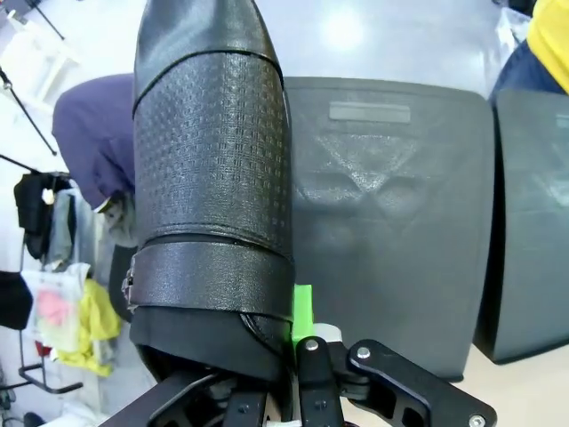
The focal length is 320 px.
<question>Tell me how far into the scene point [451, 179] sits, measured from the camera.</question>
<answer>It's roughly 23 cm from the lens.</answer>
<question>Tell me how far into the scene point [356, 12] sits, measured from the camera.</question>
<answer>It's roughly 123 cm from the lens.</answer>
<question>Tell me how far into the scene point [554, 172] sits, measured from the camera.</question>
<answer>It's roughly 22 cm from the lens.</answer>
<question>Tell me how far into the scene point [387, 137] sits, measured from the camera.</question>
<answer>It's roughly 24 cm from the lens.</answer>
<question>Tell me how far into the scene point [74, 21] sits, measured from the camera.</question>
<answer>It's roughly 172 cm from the lens.</answer>
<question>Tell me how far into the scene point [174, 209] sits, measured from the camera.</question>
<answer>It's roughly 10 cm from the lens.</answer>
